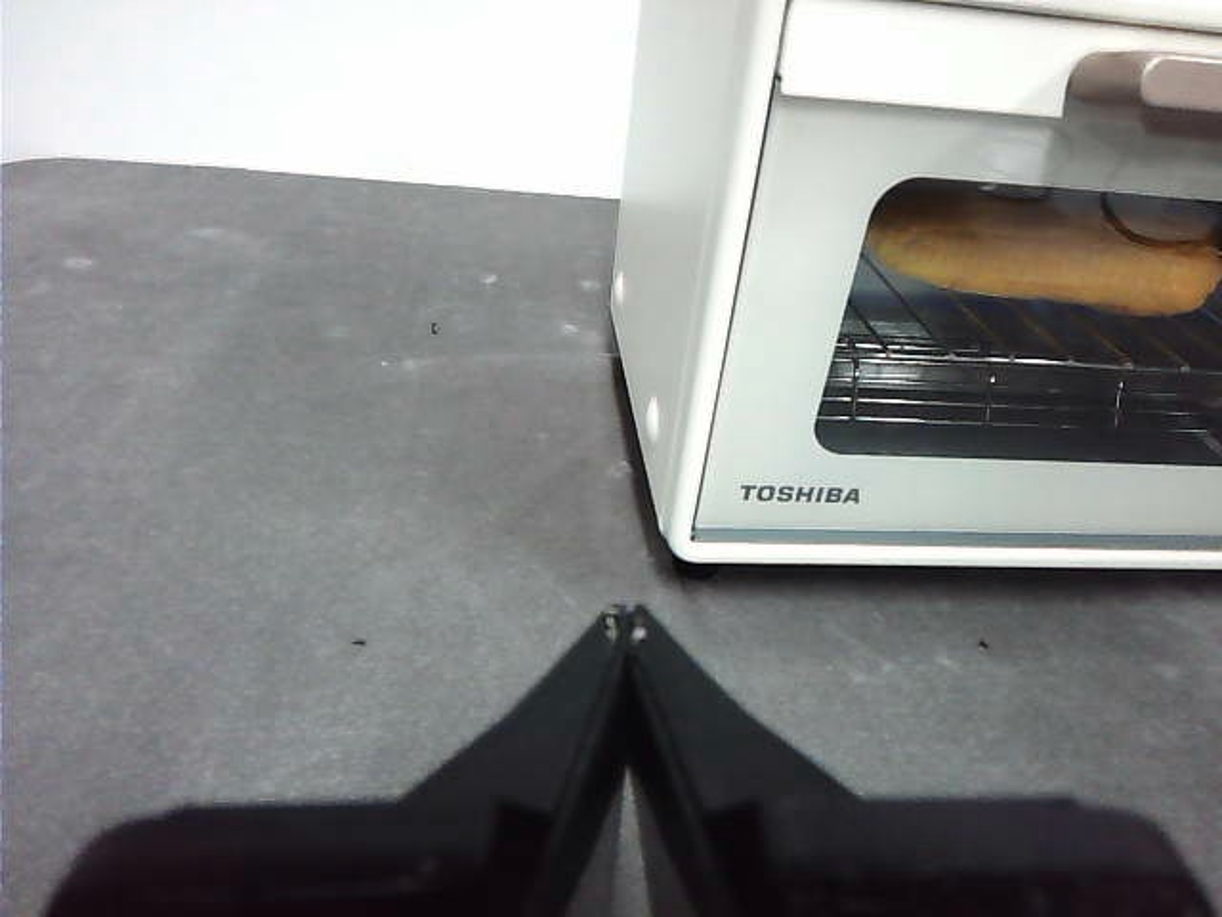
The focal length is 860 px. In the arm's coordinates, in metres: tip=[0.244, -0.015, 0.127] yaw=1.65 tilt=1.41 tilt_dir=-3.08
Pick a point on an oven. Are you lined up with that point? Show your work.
Oven: pixel (755, 344)
Where the gripper would land, going straight down: below the image
Offset right in the image ≈ 0.037 m
Offset up in the image ≈ 0.142 m
Image right, in the arm's axes = (cos(yaw), sin(yaw)) = (cos(1.65), sin(1.65)) = (-0.079, 0.997)
Image up, in the arm's axes = (-sin(yaw), cos(yaw)) = (-0.997, -0.079)
Move = offset right * image right + offset up * image up = 0.037 * (-0.079, 0.997) + 0.142 * (-0.997, -0.079) = (-0.144, 0.026) m
New position = tip + move = (0.244, -0.015) + (-0.144, 0.026) = (0.100, 0.011) m
Length of the move = sqrt((-0.144)^2 + 0.026^2) = 0.146 m
Lined up (within 0.02 m)? 0.146 >= 0.02, so no
